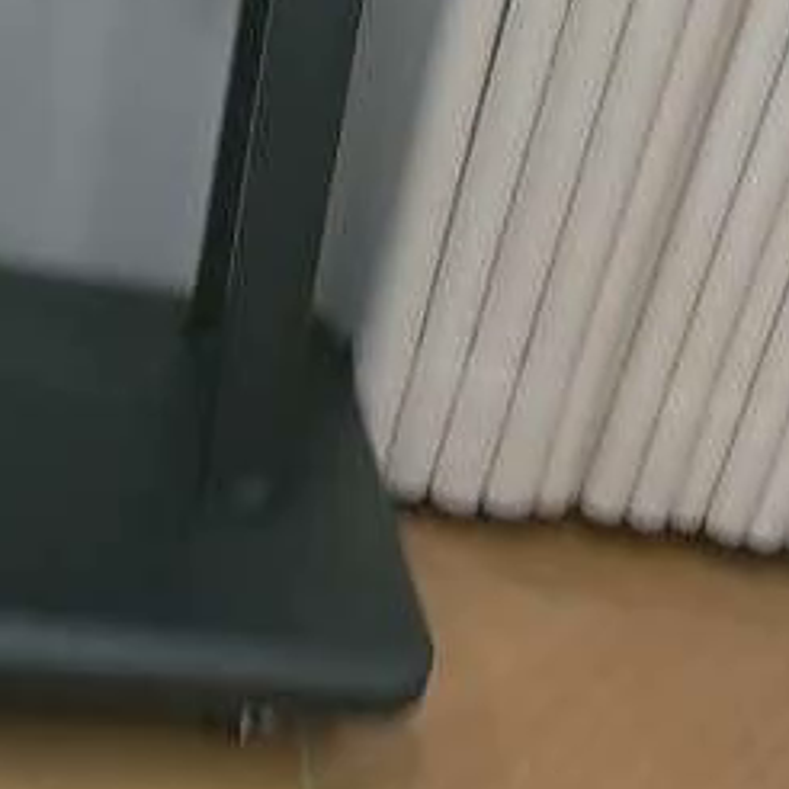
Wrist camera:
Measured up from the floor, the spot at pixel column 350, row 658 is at 0.088 metres.
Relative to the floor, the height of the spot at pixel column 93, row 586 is 0.088 metres.
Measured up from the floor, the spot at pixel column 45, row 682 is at 0.073 metres.
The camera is 0.416 metres above the floor.
